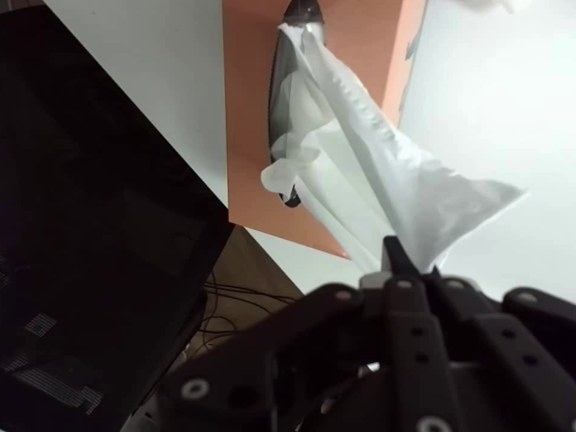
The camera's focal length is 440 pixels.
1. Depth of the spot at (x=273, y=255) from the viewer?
It's 22.6 in away.
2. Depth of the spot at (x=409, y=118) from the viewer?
It's 15.9 in away.
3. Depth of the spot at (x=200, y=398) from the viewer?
It's 3.3 in away.
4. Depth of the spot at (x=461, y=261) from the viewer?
It's 18.4 in away.
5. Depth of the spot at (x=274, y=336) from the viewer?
It's 4.0 in away.
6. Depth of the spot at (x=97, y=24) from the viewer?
It's 19.3 in away.
